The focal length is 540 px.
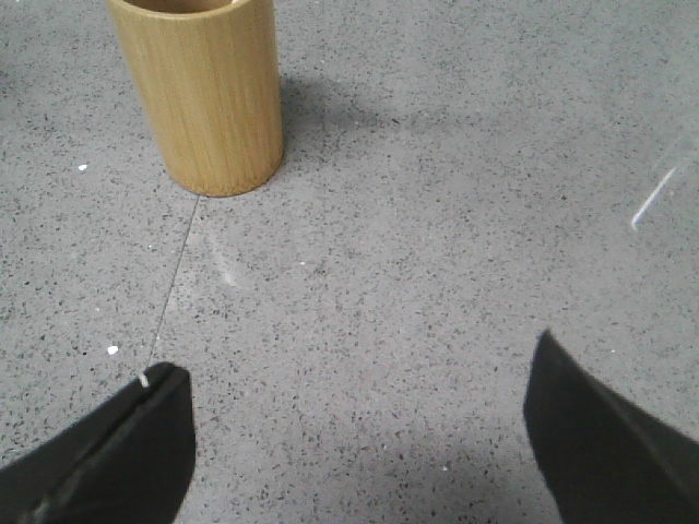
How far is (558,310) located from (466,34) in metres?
0.248

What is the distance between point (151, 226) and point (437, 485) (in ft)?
0.724

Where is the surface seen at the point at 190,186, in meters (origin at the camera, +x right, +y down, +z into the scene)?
(-0.098, -0.040, 0.341)

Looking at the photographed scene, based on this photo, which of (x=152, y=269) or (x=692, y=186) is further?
(x=692, y=186)

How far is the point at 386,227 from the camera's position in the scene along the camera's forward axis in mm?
340

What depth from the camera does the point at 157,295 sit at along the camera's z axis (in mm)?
310

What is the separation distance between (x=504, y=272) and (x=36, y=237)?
11.12 inches

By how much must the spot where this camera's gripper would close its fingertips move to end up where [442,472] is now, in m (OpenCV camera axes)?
(0.044, 0.077, 0.149)

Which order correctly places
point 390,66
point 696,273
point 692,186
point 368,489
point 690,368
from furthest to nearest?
point 390,66 → point 692,186 → point 696,273 → point 690,368 → point 368,489

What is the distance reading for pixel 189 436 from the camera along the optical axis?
11.4 centimetres

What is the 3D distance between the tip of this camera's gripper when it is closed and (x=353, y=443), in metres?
0.167

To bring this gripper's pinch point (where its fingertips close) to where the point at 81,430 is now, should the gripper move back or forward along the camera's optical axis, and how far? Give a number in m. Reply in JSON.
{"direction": "back", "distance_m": 0.031}

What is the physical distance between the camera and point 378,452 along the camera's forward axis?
269mm

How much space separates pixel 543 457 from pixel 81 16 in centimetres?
47.3

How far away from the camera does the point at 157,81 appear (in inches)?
10.64

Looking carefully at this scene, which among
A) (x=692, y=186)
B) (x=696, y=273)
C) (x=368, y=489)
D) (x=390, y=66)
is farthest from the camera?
(x=390, y=66)

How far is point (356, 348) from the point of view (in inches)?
11.69

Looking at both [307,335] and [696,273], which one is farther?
[696,273]

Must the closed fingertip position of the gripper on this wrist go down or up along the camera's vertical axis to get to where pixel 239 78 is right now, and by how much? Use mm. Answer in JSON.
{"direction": "up", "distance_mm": 119}

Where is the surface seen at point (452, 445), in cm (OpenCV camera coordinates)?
(5.4, 9.9, 27.2)

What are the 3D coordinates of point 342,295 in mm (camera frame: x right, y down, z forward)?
(-2, 27, 314)

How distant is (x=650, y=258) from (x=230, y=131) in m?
0.263

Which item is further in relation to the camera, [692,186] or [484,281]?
[692,186]

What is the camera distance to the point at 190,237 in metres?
0.330

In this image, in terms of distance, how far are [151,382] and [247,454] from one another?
0.183 meters

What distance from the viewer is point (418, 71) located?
16.42 inches

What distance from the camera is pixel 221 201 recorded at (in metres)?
0.346
